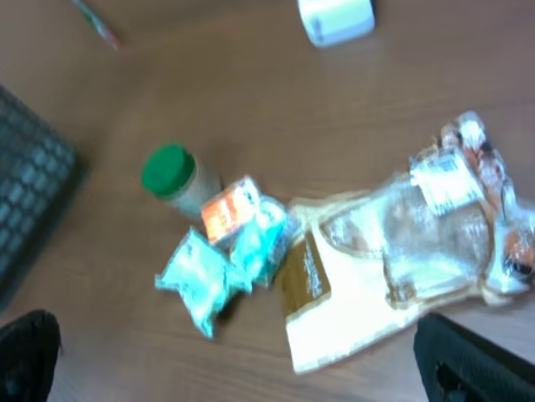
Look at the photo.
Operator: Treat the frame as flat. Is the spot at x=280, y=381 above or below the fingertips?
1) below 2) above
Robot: 1
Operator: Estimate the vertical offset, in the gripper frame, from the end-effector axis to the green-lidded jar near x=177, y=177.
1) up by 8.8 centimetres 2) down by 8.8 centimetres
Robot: 2
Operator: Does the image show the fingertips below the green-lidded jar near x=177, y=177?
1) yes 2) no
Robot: 1
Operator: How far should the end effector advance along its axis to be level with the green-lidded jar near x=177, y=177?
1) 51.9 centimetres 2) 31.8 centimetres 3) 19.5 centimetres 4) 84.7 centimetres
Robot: 2
